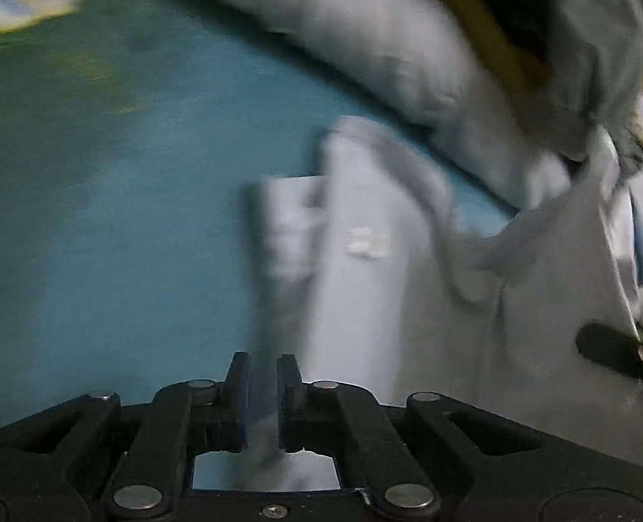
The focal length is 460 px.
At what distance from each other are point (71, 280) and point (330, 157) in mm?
176

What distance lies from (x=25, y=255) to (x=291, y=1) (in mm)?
226

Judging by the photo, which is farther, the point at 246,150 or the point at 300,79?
the point at 300,79

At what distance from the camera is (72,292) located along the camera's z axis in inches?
7.77

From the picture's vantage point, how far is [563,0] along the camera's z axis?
0.292m

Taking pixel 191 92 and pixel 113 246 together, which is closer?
pixel 113 246

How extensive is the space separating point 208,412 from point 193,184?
0.179m

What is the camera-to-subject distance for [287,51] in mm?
326

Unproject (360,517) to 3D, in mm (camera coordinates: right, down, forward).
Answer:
(6, 36, 58)

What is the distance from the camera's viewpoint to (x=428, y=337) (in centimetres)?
27.7

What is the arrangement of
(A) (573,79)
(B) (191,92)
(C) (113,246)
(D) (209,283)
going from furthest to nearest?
(A) (573,79)
(B) (191,92)
(D) (209,283)
(C) (113,246)

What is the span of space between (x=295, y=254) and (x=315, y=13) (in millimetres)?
166

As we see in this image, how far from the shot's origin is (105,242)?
0.702 ft

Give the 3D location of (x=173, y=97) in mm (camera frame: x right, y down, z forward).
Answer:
(-89, -100, 260)

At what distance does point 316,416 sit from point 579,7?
370 mm

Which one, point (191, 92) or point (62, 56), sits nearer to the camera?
point (62, 56)

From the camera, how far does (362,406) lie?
95 mm

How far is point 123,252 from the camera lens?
21.8 cm

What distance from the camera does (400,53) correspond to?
1.030 ft

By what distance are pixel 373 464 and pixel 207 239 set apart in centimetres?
19.7

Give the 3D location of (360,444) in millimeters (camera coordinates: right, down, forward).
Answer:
(7, 32, 77)

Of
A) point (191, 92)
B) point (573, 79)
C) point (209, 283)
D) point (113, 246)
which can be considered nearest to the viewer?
point (113, 246)

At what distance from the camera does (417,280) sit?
29.1cm
